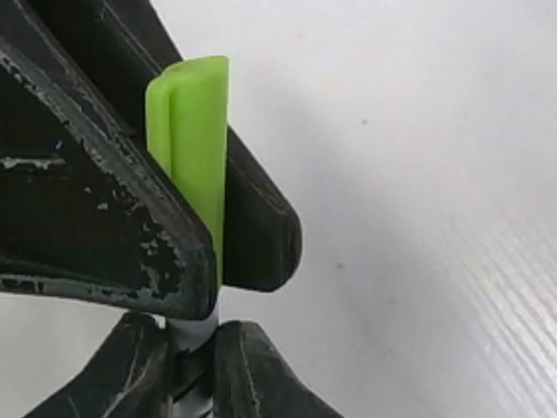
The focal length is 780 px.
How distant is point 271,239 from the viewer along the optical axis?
0.444 ft

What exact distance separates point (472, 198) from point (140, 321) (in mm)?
208

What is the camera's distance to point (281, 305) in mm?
331

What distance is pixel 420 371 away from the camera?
0.961 feet

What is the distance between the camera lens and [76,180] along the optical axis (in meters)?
0.133

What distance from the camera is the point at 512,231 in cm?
30.2

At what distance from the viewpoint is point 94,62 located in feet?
0.487

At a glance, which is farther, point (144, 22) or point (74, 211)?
point (144, 22)

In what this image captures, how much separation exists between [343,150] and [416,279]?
0.073 meters

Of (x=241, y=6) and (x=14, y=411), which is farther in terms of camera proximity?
(x=241, y=6)

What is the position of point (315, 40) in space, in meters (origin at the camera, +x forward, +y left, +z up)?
(0.390, -0.017, 0.082)

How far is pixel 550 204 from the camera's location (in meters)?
0.300

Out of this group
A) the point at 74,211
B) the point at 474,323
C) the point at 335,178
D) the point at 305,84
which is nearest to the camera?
the point at 74,211

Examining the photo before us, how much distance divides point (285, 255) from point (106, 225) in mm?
31

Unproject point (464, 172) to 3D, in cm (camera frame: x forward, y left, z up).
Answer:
(32.2, -7.4, 1.4)

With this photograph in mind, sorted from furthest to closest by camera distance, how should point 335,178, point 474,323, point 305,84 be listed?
point 305,84, point 335,178, point 474,323

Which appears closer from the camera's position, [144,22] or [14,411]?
[144,22]

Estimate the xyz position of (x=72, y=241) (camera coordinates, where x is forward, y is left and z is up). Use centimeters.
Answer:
(13.7, 3.7, -0.6)

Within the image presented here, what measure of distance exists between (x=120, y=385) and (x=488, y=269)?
221mm

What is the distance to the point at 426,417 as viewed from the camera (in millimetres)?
284

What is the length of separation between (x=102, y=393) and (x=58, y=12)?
8.4 centimetres

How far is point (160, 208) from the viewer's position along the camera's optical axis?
0.126 meters

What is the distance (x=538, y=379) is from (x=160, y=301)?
186 millimetres
